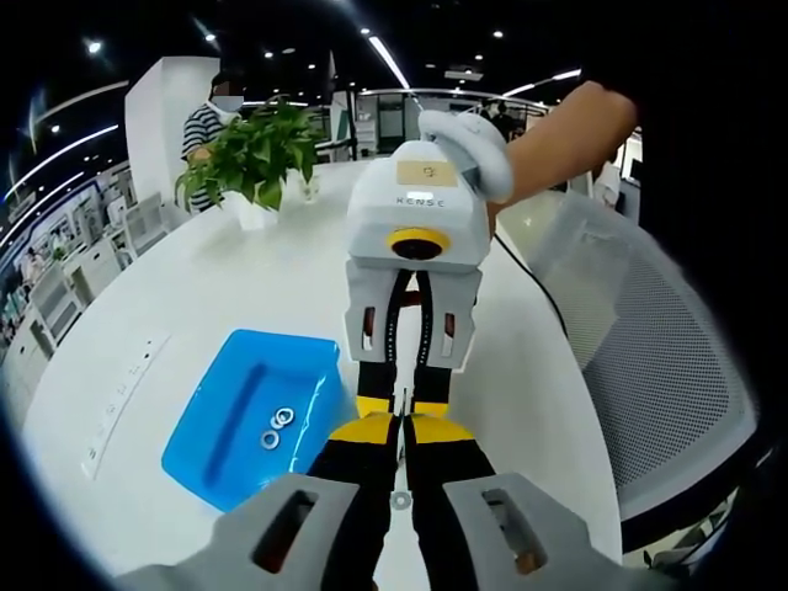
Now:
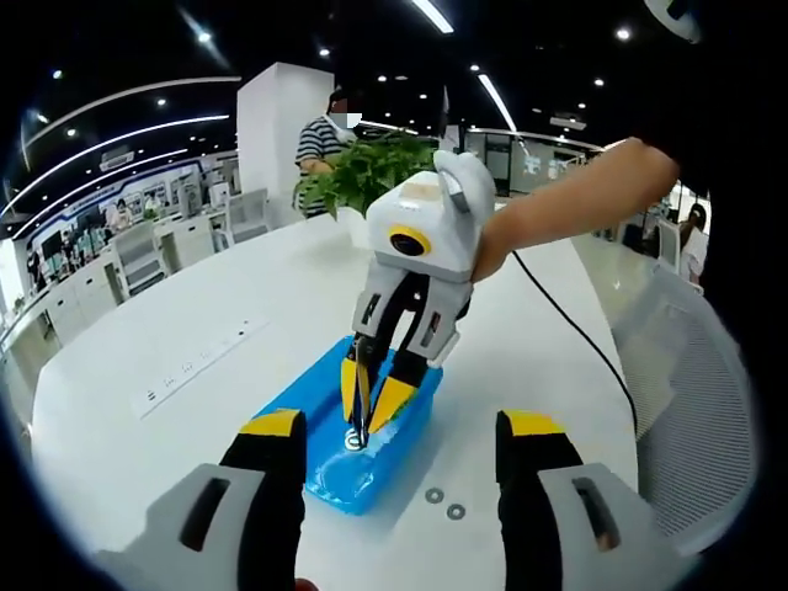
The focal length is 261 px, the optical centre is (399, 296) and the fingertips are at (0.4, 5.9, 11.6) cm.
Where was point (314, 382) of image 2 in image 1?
[215, 387]
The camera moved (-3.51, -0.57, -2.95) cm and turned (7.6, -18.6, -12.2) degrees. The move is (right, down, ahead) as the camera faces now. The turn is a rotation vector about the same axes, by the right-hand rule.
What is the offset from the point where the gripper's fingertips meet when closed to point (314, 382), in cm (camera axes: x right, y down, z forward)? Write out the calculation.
Match in image 1: (215, 387)
Lens distortion: too large to triangulate
Estimated depth ~ 25.3 cm
Right of the camera ~ -8.9 cm
Down from the camera ~ 9.0 cm
Offset = (right, down, depth) - fingertips = (-8.9, 9.0, 25.3) - (0.4, 5.9, 11.6) = (-9.3, 3.1, 13.7) cm
If I closed now, would that point be between the fingertips? no
